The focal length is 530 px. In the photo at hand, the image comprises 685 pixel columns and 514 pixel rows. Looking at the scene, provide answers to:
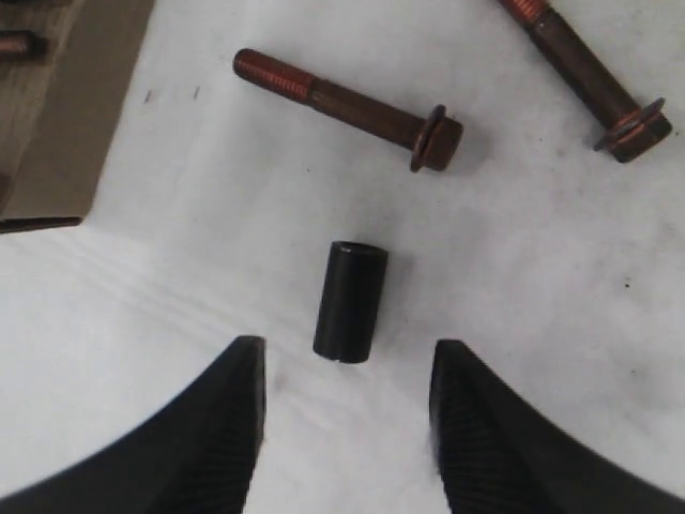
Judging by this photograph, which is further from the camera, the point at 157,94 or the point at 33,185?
the point at 157,94

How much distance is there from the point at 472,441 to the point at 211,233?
0.11 meters

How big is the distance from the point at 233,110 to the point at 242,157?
0.02 m

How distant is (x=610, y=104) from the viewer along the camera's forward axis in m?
0.14

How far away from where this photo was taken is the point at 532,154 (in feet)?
0.52

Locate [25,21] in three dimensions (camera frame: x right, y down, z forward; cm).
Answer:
(-10.9, -7.3, 18.3)

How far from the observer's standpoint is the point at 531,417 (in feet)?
0.28

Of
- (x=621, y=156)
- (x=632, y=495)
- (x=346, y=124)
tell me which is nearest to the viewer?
(x=632, y=495)

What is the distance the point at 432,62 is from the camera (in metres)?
0.16

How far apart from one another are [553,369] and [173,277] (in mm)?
125

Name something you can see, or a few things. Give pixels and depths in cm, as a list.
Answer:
- rusty bolt [347, 109]: 15.7 cm

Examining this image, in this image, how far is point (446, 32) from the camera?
16.0cm

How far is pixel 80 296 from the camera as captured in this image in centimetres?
18.7

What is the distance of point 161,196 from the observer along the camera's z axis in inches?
7.07

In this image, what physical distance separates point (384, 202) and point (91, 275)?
0.347 feet

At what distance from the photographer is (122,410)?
18.7cm

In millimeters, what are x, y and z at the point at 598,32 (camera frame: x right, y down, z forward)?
(73, -58, 152)

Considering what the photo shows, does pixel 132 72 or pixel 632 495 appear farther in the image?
pixel 132 72
